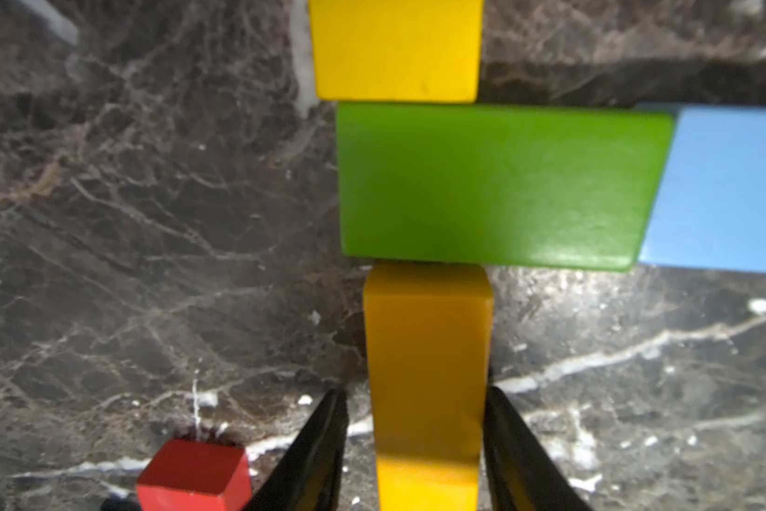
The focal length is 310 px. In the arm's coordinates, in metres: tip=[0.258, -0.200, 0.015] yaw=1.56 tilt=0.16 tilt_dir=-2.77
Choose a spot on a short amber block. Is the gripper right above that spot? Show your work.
Short amber block: at (427, 364)
Spot straight below the gripper: (409, 401)
Gap right in the image ≈ 0.006 m
Gap up in the image ≈ 0.024 m
Image right, in the arm's axes = (cos(yaw), sin(yaw)) = (cos(1.56), sin(1.56)) = (0.011, 1.000)
Image up, in the arm's axes = (-sin(yaw), cos(yaw)) = (-1.000, 0.011)
Move = gap right · image right + gap up · image up = 0.006 · (0.011, 1.000) + 0.024 · (-1.000, 0.011) = (-0.024, 0.006) m
Target = tip + move = (0.258, -0.200) + (-0.024, 0.006) = (0.234, -0.194) m
Distance to move = √((-0.024)² + 0.006²) = 0.025 m
Lined up (within 0.02 m)? 0.025 ≥ 0.02, so no
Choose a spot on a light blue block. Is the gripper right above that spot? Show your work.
Light blue block: at (762, 190)
Spot straight below the gripper: (409, 401)
Gap right in the image ≈ 0.065 m
Gap up in the image ≈ 0.066 m
Image right, in the arm's axes = (cos(yaw), sin(yaw)) = (cos(1.56), sin(1.56)) = (0.011, 1.000)
Image up, in the arm's axes = (-sin(yaw), cos(yaw)) = (-1.000, 0.011)
Move = gap right · image right + gap up · image up = 0.065 · (0.011, 1.000) + 0.066 · (-1.000, 0.011) = (-0.065, 0.066) m
Target = tip + move = (0.258, -0.200) + (-0.065, 0.066) = (0.193, -0.134) m
Distance to move = √((-0.065)² + 0.066²) = 0.093 m
Lined up (within 0.02 m)? 0.093 ≥ 0.02, so no
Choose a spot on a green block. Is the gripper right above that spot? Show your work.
Green block: at (500, 185)
Spot straight below the gripper: (409, 401)
Gap right in the image ≈ 0.018 m
Gap up in the image ≈ 0.065 m
Image right, in the arm's axes = (cos(yaw), sin(yaw)) = (cos(1.56), sin(1.56)) = (0.011, 1.000)
Image up, in the arm's axes = (-sin(yaw), cos(yaw)) = (-1.000, 0.011)
Move = gap right · image right + gap up · image up = 0.018 · (0.011, 1.000) + 0.065 · (-1.000, 0.011) = (-0.065, 0.019) m
Target = tip + move = (0.258, -0.200) + (-0.065, 0.019) = (0.193, -0.181) m
Distance to move = √((-0.065)² + 0.019²) = 0.068 m
Lined up (within 0.02 m)? 0.068 ≥ 0.02, so no
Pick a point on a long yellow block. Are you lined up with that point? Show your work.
Long yellow block: at (395, 27)
Spot straight below the gripper: (409, 401)
Gap right in the image ≈ -0.001 m
Gap up in the image ≈ 0.091 m
Image right, in the arm's axes = (cos(yaw), sin(yaw)) = (cos(1.56), sin(1.56)) = (0.011, 1.000)
Image up, in the arm's axes = (-sin(yaw), cos(yaw)) = (-1.000, 0.011)
Move = gap right · image right + gap up · image up = -0.001 · (0.011, 1.000) + 0.091 · (-1.000, 0.011) = (-0.091, 0.000) m
Target = tip + move = (0.258, -0.200) + (-0.091, 0.000) = (0.167, -0.200) m
Distance to move = √((-0.091)² + 0.000²) = 0.091 m
Lined up (within 0.02 m)? 0.091 ≥ 0.02, so no
